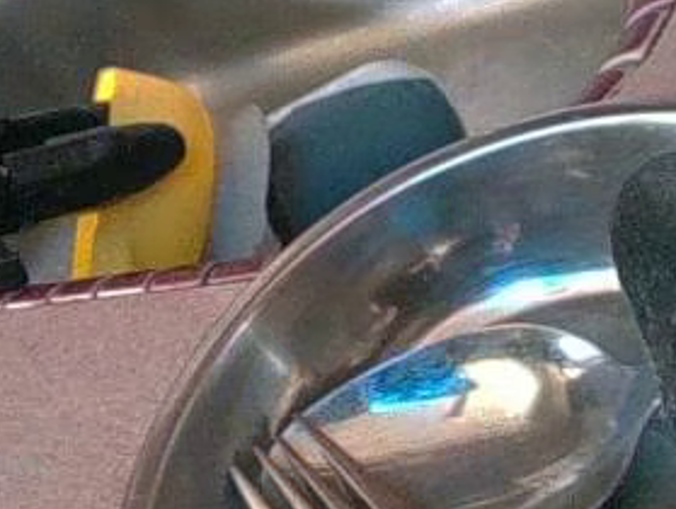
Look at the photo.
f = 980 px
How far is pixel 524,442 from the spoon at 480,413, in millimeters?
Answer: 8 millimeters
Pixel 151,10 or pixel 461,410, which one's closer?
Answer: pixel 461,410
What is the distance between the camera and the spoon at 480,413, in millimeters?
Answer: 170 millimeters
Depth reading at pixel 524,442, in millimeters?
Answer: 165 millimeters
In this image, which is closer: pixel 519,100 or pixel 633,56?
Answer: pixel 633,56
